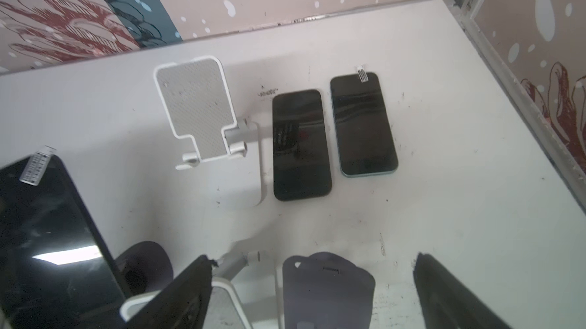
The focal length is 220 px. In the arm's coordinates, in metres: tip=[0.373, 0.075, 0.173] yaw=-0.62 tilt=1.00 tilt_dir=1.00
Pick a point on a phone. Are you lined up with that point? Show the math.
Phone: at (302, 177)
Going straight down, the gripper lands at: (319, 269)
Offset right in the picture ≈ -0.025 m
Offset up in the picture ≈ 0.097 m
Picture right, in the arm's axes = (cos(yaw), sin(yaw)) = (cos(-0.62), sin(-0.62)) = (0.814, -0.581)
Picture up, in the arm's axes = (-sin(yaw), cos(yaw)) = (0.581, 0.814)
Move = offset right × picture right + offset up × picture up = -0.025 × (0.814, -0.581) + 0.097 × (0.581, 0.814) = (0.036, 0.093) m
Goal = tip + move = (0.373, 0.075) + (0.036, 0.093) = (0.409, 0.168) m
Length of the move = √(0.036² + 0.093²) = 0.100 m
Lined up (within 0.02 m)? 0.100 ≥ 0.02, so no
